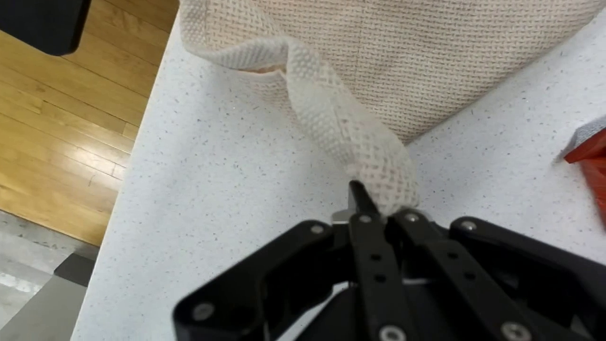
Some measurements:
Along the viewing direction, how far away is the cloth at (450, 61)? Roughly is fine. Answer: 29 cm
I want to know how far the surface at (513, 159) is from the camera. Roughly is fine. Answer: 33 cm
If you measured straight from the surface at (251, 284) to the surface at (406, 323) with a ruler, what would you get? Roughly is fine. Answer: 4 cm
